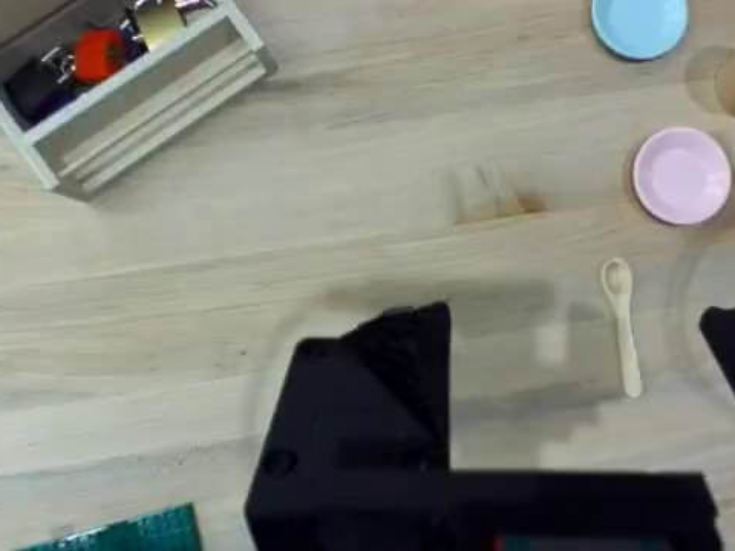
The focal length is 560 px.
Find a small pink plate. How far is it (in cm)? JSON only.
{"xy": [682, 169], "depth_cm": 45.2}
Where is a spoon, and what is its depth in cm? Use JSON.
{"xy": [617, 274], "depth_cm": 44.9}
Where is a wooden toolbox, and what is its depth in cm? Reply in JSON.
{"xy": [94, 138], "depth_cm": 43.0}
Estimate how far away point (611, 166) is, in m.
0.46
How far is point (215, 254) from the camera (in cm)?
43.6
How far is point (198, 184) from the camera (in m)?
0.44
